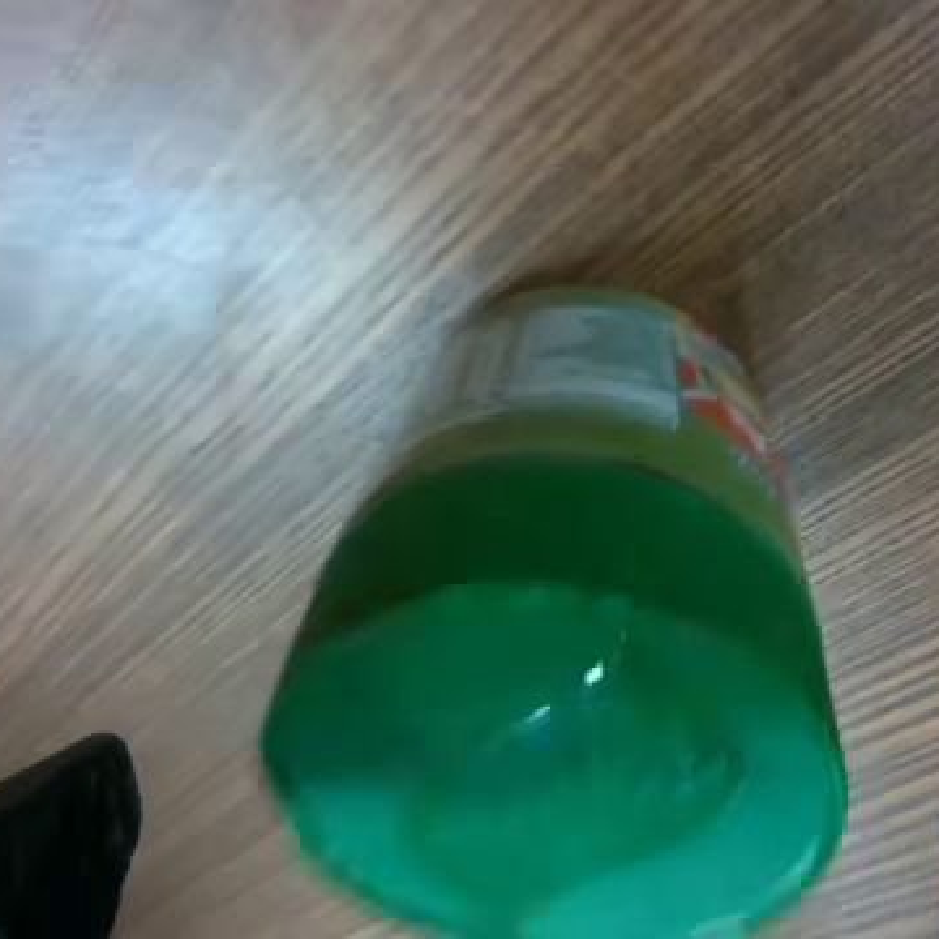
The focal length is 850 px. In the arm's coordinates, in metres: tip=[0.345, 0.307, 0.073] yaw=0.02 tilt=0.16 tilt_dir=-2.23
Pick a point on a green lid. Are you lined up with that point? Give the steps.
Green lid: at (577, 650)
Where the gripper would land: (540, 778)
Offset right in the picture: about 0.003 m
Offset up in the picture: about 0.022 m
Picture right, in the arm's axes = (cos(yaw), sin(yaw)) = (cos(0.02), sin(0.02)) = (1.000, 0.020)
Picture up, in the arm's axes = (-sin(yaw), cos(yaw)) = (-0.020, 1.000)
Move = offset right * picture right + offset up * picture up = 0.003 * (1.000, 0.020) + 0.022 * (-0.020, 1.000) = (0.003, 0.022) m
Target = tip + move = (0.345, 0.307) + (0.003, 0.022) = (0.348, 0.329) m
Length of the move = sqrt(0.003^2 + 0.022^2) = 0.022 m
Lined up (within 0.02 m)? 0.022 >= 0.02, so no
